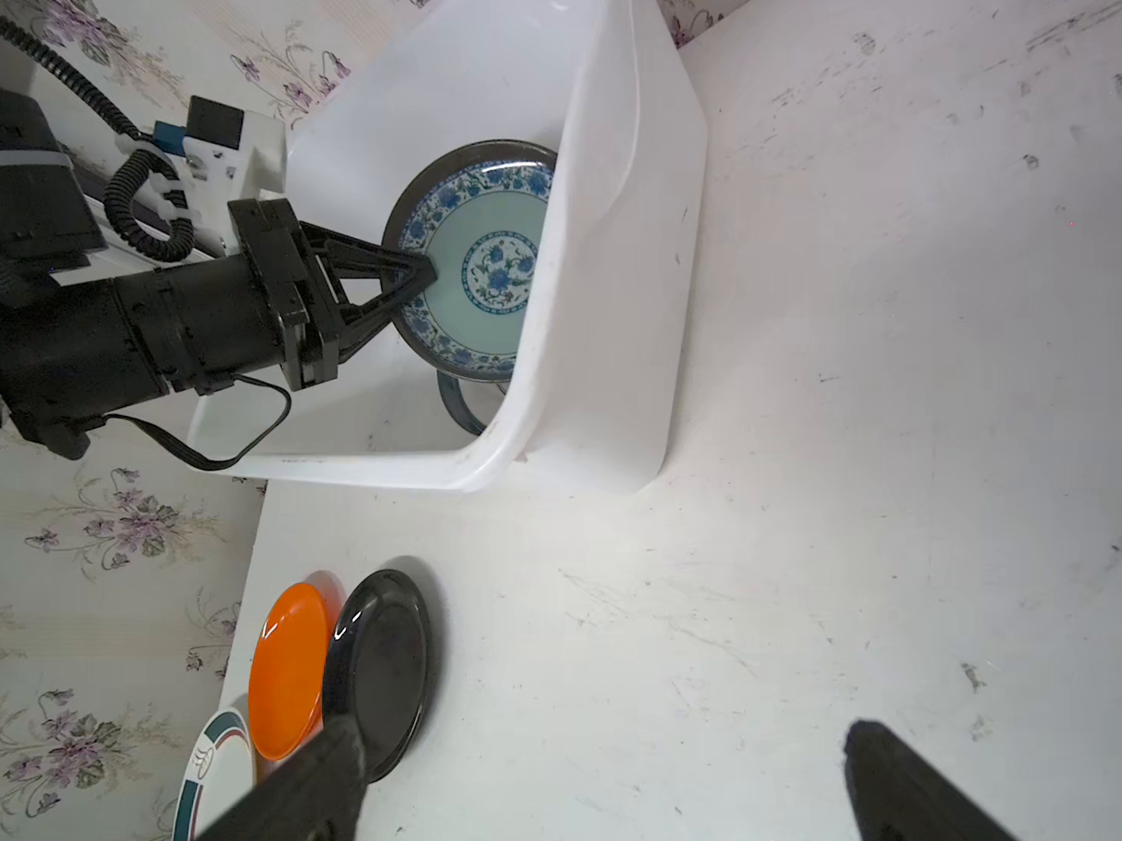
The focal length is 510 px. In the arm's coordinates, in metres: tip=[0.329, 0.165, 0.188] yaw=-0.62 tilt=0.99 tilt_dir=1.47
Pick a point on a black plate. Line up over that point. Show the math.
Black plate: at (378, 662)
Spot straight below the gripper: (840, 695)
Offset right in the picture ≈ -0.361 m
Offset up in the picture ≈ 0.006 m
Picture right, in the arm's axes = (cos(yaw), sin(yaw)) = (cos(-0.62), sin(-0.62)) = (0.814, -0.581)
Picture up, in the arm's axes = (-sin(yaw), cos(yaw)) = (0.581, 0.814)
Move = offset right * picture right + offset up * picture up = -0.361 * (0.814, -0.581) + 0.006 * (0.581, 0.814) = (-0.290, 0.215) m
Target = tip + move = (0.329, 0.165) + (-0.290, 0.215) = (0.039, 0.380) m
Length of the move = sqrt((-0.290)^2 + 0.215^2) = 0.361 m
Lined up before moving (within 0.02 m)? 0.361 >= 0.02, so no
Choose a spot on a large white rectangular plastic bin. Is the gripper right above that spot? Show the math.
Large white rectangular plastic bin: at (627, 138)
Spot straight below the gripper: (840, 695)
Offset right in the picture ≈ -0.032 m
Offset up in the picture ≈ 0.226 m
Picture right, in the arm's axes = (cos(yaw), sin(yaw)) = (cos(-0.62), sin(-0.62)) = (0.814, -0.581)
Picture up, in the arm's axes = (-sin(yaw), cos(yaw)) = (0.581, 0.814)
Move = offset right * picture right + offset up * picture up = -0.032 * (0.814, -0.581) + 0.226 * (0.581, 0.814) = (0.105, 0.203) m
Target = tip + move = (0.329, 0.165) + (0.105, 0.203) = (0.434, 0.368) m
Length of the move = sqrt(0.105^2 + 0.203^2) = 0.229 m
Lined up (within 0.02 m)? 0.229 >= 0.02, so no
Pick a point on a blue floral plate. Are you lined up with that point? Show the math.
Blue floral plate: at (469, 211)
Spot straight below the gripper: (840, 695)
Offset right in the picture ≈ -0.174 m
Offset up in the picture ≈ 0.280 m
Picture right, in the arm's axes = (cos(yaw), sin(yaw)) = (cos(-0.62), sin(-0.62)) = (0.814, -0.581)
Picture up, in the arm's axes = (-sin(yaw), cos(yaw)) = (0.581, 0.814)
Move = offset right * picture right + offset up * picture up = -0.174 * (0.814, -0.581) + 0.280 * (0.581, 0.814) = (0.021, 0.329) m
Target = tip + move = (0.329, 0.165) + (0.021, 0.329) = (0.350, 0.494) m
Length of the move = sqrt(0.021^2 + 0.329^2) = 0.330 m
Lined up (within 0.02 m)? 0.330 >= 0.02, so no
